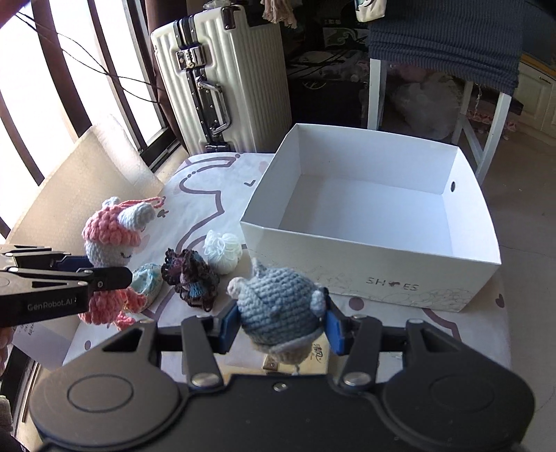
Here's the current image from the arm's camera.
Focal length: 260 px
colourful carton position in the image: no colourful carton visible
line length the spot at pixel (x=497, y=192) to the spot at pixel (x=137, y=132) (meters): 1.17
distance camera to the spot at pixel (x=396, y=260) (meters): 0.25
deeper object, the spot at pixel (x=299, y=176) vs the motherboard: no motherboard in view
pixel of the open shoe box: (x=368, y=259)
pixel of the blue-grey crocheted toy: (x=279, y=306)
